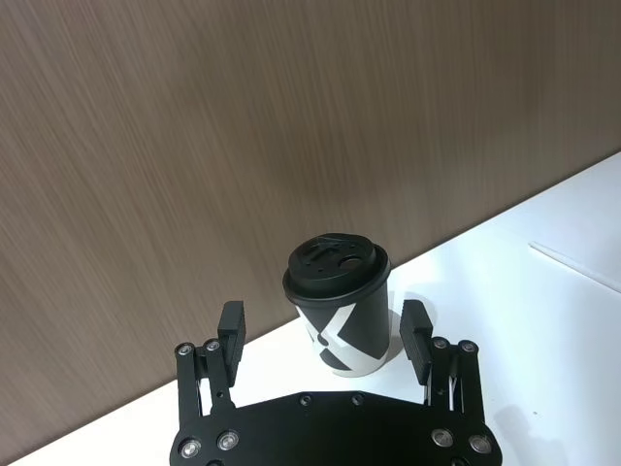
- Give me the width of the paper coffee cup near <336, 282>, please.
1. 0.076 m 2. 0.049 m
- 1
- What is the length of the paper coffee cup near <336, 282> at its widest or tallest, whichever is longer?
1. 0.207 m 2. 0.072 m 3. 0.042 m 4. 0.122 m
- 4
